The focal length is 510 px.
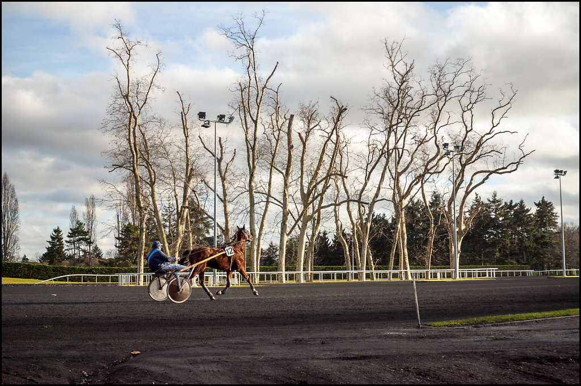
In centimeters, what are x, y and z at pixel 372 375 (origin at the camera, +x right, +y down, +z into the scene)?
(118, 262, 737)

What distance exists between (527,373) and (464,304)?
10.7 m

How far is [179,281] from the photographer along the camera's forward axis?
1677cm

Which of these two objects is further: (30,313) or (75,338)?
(30,313)

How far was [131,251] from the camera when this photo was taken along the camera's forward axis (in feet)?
216

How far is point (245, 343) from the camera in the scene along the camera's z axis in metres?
9.49

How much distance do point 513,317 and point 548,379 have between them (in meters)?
6.24

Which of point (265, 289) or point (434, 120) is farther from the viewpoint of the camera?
point (434, 120)

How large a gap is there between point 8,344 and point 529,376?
8.56 m

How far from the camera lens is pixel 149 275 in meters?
44.1

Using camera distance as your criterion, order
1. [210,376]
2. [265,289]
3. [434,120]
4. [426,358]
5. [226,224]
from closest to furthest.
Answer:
[210,376] < [426,358] < [265,289] < [226,224] < [434,120]

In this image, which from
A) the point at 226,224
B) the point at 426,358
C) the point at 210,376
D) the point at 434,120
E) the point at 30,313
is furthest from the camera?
the point at 434,120

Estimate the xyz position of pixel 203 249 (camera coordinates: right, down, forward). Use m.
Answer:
(-3.09, 2.01, 18.34)

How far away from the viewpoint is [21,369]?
23.6 ft

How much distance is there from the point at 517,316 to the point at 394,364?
7240 mm

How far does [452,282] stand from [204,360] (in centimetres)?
3357

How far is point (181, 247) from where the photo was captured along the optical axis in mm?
50938

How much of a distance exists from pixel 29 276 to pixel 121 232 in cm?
1516

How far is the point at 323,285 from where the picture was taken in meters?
33.8

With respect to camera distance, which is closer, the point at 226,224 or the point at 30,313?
the point at 30,313

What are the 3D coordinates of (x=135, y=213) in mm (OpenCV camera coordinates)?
(-16852, 2218, 55750)

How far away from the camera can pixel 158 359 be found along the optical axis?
807 cm

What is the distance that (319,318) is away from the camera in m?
13.4
